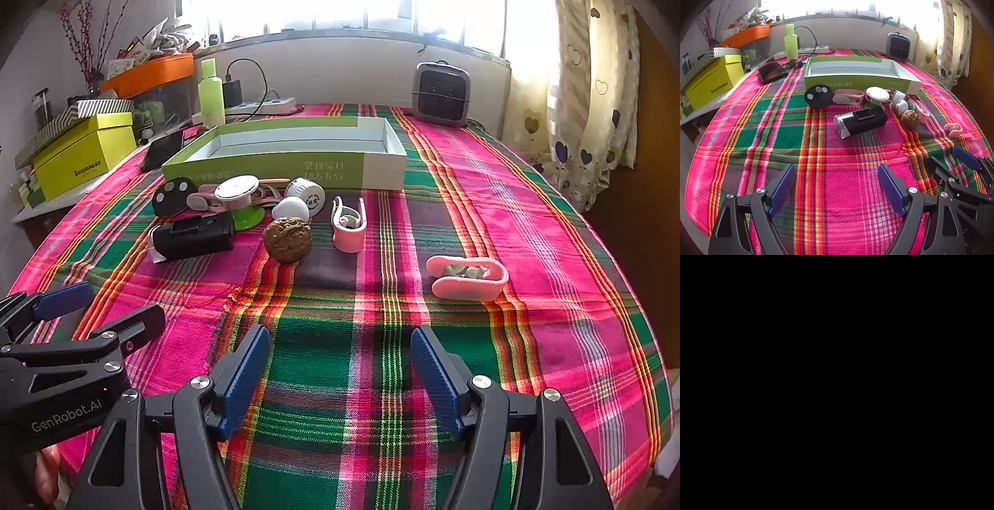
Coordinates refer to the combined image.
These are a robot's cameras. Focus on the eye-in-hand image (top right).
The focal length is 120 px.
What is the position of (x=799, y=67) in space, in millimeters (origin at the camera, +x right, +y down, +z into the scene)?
(-112, -196, 310)

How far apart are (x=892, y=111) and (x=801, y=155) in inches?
5.99

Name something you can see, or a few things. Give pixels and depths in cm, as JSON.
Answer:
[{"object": "flashlight", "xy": [861, 121], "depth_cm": 13.8}]

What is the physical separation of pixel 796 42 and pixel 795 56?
0.195 feet

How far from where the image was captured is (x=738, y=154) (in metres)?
0.125

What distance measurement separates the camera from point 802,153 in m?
0.132

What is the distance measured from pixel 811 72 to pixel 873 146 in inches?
9.52

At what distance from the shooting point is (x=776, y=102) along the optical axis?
0.199 meters

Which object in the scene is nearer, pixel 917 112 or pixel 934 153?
pixel 934 153

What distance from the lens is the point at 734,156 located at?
0.404 ft

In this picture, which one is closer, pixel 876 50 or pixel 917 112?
pixel 917 112

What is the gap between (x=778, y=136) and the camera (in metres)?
0.147

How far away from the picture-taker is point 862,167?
12.0 centimetres

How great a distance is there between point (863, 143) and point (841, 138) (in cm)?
2.8

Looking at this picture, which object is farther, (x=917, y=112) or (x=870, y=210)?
(x=917, y=112)

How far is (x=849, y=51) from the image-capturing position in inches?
18.63

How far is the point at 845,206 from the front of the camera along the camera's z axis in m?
0.095

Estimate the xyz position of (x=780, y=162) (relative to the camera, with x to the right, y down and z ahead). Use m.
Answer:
(-0.063, 0.033, 0.122)
